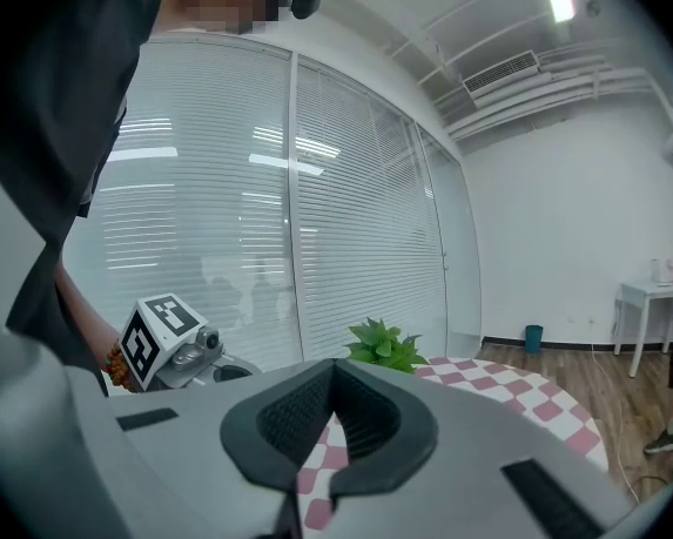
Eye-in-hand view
Question: Quick one: depth of point (343, 281)? I need it in mm. Tell me briefly.
Answer: It's about 685 mm away.

Question: Point (402, 214) to point (230, 176), how far? I need it in mm. Tell me briefly.
Answer: Just about 844 mm.

Question: I'd like to know which is nearer the camera: point (230, 176) or point (328, 140). Tell me briefly.
Answer: Going with point (230, 176).

